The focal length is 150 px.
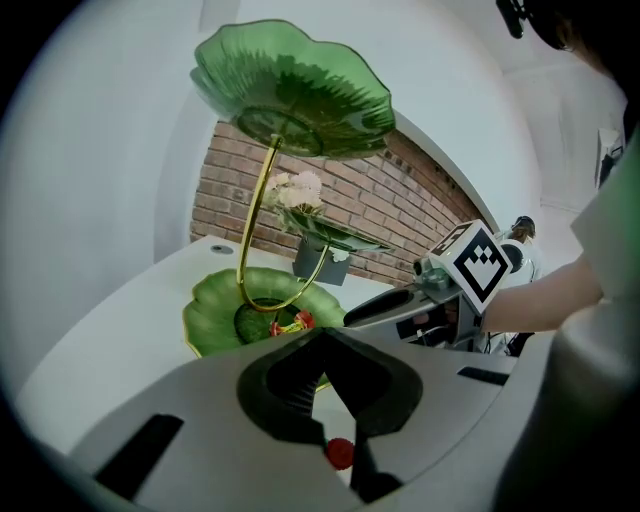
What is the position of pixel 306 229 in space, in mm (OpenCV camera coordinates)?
(-20, -36, 199)

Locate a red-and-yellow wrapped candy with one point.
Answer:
[291, 323]

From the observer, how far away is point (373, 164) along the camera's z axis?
1.935 feet

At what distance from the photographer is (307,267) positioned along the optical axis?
0.427 metres

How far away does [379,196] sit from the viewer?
64.6 cm

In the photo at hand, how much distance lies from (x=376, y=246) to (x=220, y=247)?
17.22 inches

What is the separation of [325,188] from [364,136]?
1.763ft

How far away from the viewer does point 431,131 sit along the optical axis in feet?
1.424

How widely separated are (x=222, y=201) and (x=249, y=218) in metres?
0.553

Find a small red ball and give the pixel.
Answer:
[340,453]

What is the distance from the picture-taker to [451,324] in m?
0.126

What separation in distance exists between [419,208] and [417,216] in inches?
1.75

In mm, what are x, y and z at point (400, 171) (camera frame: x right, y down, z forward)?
(376, -407, 622)

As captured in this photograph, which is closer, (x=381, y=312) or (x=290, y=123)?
(x=290, y=123)

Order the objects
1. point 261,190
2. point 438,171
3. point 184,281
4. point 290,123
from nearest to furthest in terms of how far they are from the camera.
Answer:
1. point 290,123
2. point 261,190
3. point 184,281
4. point 438,171

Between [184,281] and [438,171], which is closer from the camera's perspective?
[184,281]

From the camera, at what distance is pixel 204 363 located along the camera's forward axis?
52 millimetres

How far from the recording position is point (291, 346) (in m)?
0.075

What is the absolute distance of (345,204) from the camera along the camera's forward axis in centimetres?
63.0
